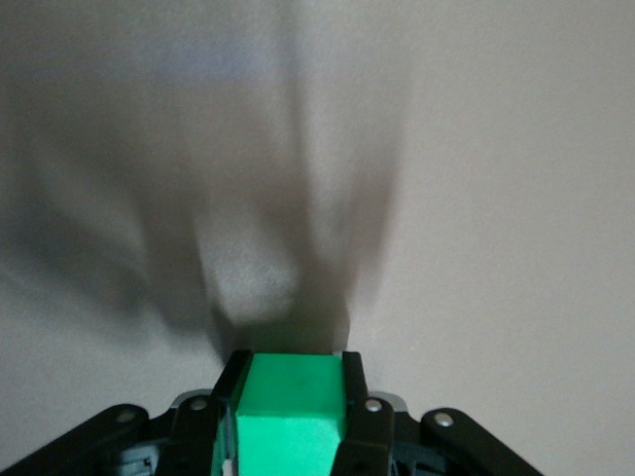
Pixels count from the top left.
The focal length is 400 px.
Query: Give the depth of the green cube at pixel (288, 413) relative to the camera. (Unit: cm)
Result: 11.6
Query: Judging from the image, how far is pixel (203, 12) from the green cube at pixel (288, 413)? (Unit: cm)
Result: 11.7
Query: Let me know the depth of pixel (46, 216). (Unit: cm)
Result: 12.7
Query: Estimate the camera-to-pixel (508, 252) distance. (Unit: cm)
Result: 16.2
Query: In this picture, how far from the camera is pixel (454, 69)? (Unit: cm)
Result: 12.8
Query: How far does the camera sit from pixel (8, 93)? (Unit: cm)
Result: 11.1
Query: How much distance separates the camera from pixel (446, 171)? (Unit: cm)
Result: 14.2
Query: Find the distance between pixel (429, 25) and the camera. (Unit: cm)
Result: 12.1
